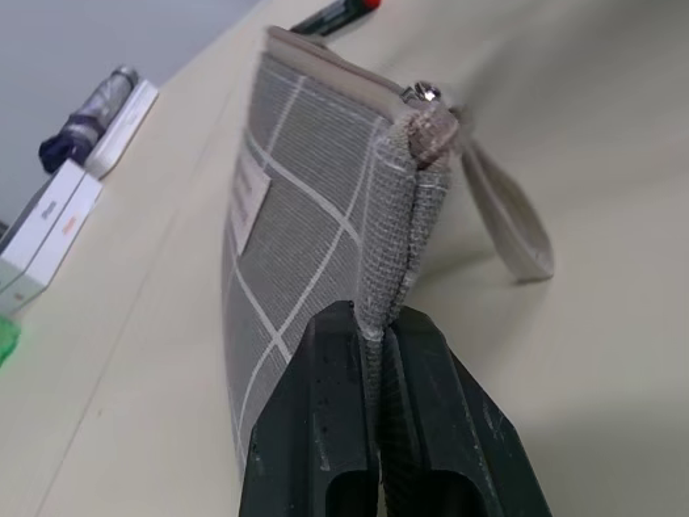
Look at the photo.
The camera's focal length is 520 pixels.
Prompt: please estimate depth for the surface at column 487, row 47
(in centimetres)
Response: Somewhere near 23.5 centimetres.

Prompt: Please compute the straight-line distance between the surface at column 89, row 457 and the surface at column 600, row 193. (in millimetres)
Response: The distance is about 260 millimetres.

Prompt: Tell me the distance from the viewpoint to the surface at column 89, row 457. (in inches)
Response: 10.1 inches or so.

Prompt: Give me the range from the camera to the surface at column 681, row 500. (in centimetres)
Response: The depth is 9.0 centimetres.

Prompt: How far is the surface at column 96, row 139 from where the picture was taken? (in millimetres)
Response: The depth is 647 millimetres.

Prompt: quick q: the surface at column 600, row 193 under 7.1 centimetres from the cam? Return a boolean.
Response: False

